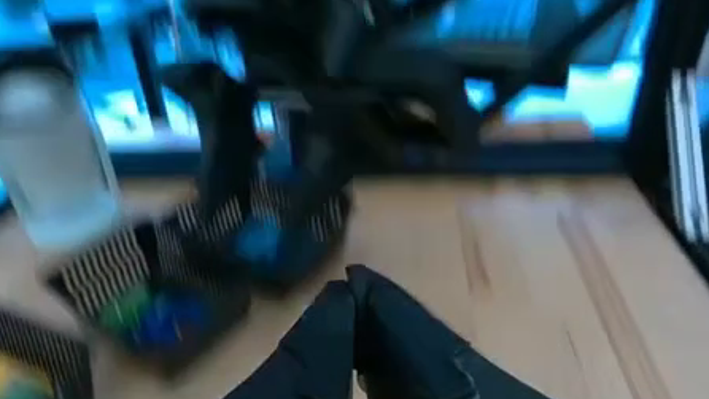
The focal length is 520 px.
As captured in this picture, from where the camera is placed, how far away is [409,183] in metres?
0.603

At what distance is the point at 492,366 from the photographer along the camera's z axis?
7.0 cm

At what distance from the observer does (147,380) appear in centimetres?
36.9

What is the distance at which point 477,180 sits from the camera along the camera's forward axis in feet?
1.977

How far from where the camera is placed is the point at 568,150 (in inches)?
24.67

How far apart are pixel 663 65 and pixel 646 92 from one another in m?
0.030

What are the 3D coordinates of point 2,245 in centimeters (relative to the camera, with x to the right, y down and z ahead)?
(-39.0, 5.1, 53.0)

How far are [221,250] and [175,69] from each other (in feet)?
0.523

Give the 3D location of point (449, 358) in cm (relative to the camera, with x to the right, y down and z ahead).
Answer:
(1.3, 2.2, 7.2)

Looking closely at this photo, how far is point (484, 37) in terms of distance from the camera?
2.712ft

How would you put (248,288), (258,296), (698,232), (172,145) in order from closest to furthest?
(248,288) < (258,296) < (698,232) < (172,145)

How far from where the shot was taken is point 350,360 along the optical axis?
7.0 centimetres

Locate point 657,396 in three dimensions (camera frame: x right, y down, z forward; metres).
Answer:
(0.197, 0.130, 0.350)

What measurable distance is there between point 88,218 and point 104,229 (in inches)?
0.89

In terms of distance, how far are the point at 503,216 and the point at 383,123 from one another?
317 millimetres

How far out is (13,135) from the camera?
17.41 inches

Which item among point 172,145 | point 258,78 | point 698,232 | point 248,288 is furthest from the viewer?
point 172,145

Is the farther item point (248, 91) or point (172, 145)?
point (172, 145)

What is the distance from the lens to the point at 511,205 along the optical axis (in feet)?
1.815

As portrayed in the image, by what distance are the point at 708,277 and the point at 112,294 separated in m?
0.515

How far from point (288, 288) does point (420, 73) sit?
25.0cm

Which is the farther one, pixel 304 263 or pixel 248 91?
pixel 304 263

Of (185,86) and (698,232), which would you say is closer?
(185,86)
